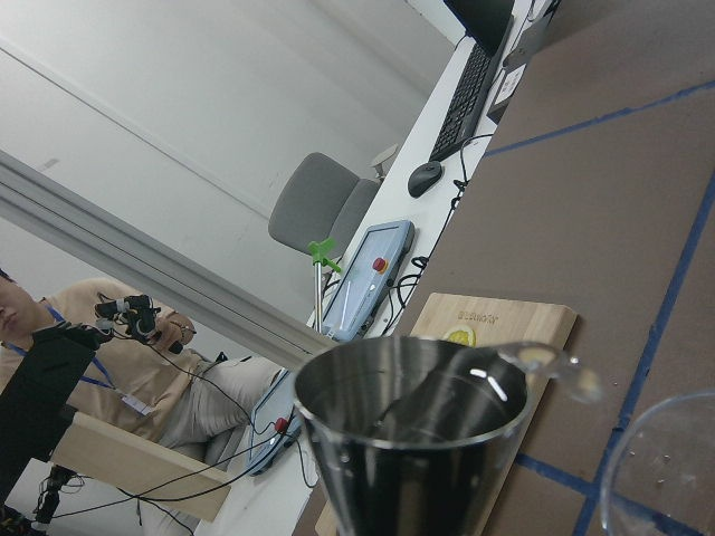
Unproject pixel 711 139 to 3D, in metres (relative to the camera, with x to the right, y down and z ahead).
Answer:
(0.313, -0.117, 0.459)

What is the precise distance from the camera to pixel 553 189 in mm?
617

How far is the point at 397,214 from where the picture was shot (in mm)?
1294

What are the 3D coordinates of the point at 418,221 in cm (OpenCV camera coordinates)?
(13.4, -11.0, 115.9)

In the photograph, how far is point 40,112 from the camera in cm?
226.7

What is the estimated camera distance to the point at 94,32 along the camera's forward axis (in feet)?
7.77

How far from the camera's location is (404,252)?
1110 millimetres

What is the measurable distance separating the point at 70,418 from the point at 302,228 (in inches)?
45.34

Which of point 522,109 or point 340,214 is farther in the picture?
point 340,214

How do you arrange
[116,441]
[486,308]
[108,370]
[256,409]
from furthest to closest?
[108,370], [256,409], [116,441], [486,308]

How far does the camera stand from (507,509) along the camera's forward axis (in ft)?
1.42

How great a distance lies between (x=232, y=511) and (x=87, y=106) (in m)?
1.98

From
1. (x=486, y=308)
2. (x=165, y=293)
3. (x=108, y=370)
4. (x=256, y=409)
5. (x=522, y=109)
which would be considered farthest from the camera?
(x=108, y=370)

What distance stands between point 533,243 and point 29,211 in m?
0.56

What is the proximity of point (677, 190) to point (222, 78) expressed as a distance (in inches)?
98.90

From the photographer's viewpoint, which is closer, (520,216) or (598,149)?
(598,149)

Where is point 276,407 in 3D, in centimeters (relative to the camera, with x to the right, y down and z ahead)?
(-18.9, 31.5, 120.3)

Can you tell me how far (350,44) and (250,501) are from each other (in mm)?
2152

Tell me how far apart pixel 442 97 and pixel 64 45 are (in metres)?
1.84

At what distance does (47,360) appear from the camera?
1.11 metres

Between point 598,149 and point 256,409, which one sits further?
point 256,409

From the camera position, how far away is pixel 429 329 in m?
0.65

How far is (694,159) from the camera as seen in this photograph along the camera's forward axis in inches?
18.19
